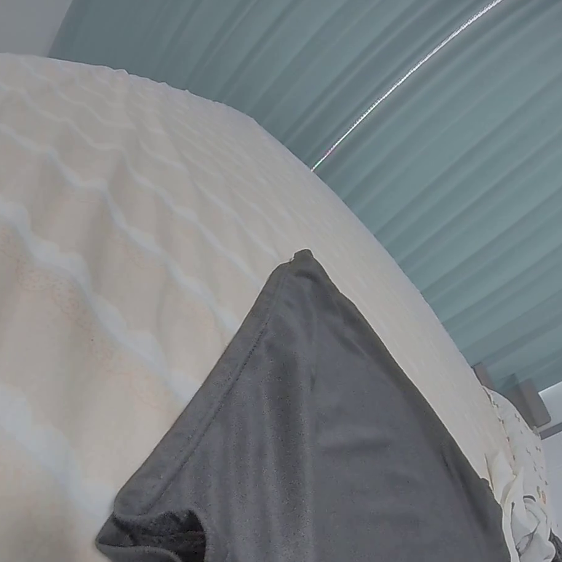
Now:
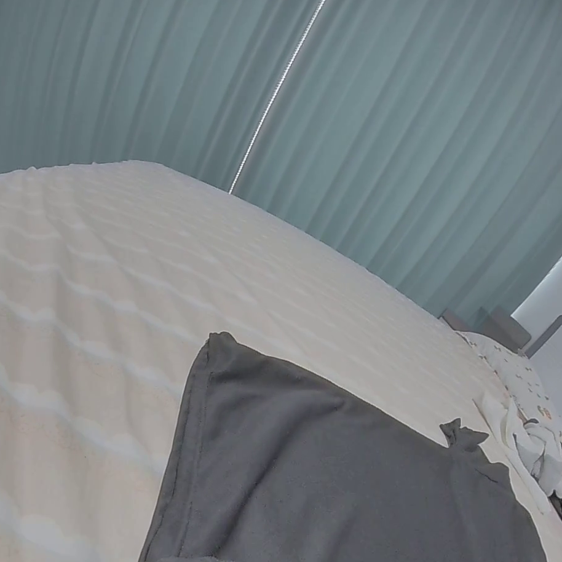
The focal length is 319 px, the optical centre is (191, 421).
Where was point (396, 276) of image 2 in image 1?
[446, 311]
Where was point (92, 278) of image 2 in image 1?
[157, 176]
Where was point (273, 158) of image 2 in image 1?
[365, 153]
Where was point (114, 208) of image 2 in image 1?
[196, 131]
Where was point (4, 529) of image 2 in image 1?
out of view
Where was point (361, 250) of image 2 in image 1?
[421, 274]
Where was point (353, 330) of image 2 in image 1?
[399, 338]
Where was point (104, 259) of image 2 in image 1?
[175, 166]
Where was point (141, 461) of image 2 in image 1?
[157, 369]
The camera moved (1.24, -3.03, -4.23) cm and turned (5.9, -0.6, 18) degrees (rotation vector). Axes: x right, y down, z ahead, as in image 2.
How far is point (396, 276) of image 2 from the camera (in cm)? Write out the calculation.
In image 1: (446, 311)
Lens distortion: too large to triangulate
Depth ≈ 141.5 cm
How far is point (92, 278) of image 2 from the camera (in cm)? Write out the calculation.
In image 1: (157, 176)
Lens distortion: too large to triangulate
Depth ≈ 32.8 cm
